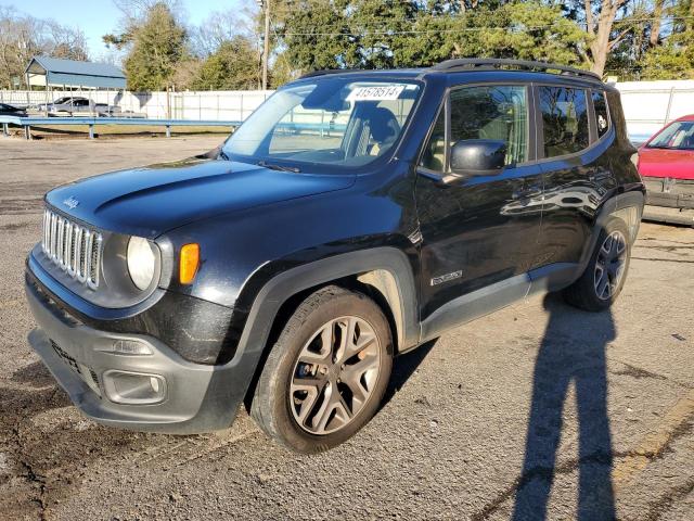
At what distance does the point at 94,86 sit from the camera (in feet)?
141

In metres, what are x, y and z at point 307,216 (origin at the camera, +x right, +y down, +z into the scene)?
(-0.18, -0.20, 2.64)

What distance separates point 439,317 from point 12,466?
228 cm

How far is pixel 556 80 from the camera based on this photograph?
13.9 ft

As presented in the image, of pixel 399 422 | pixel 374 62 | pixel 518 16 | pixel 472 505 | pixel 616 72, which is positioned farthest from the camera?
pixel 374 62

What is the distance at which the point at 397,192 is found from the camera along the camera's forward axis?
118 inches

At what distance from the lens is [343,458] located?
287cm

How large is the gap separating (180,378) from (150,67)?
60262 mm

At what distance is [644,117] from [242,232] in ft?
85.3

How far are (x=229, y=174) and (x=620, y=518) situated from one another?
2.49 m

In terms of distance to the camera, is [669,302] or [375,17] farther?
[375,17]

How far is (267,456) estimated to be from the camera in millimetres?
2865

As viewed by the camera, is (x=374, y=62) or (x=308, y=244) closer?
(x=308, y=244)

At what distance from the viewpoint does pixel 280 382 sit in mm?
2605

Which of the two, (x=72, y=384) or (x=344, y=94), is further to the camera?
(x=344, y=94)

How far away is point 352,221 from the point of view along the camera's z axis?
2.78 metres

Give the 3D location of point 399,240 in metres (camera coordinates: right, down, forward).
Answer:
(0.27, -0.10, 2.95)

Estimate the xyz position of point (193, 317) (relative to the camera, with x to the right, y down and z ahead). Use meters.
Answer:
(-0.63, 0.23, 2.35)

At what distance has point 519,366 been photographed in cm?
391

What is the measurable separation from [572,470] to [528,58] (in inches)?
1419

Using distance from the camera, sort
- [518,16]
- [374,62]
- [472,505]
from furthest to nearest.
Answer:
[374,62] → [518,16] → [472,505]

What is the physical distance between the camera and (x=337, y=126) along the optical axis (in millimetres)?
3662

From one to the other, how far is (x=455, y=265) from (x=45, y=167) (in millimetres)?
13699
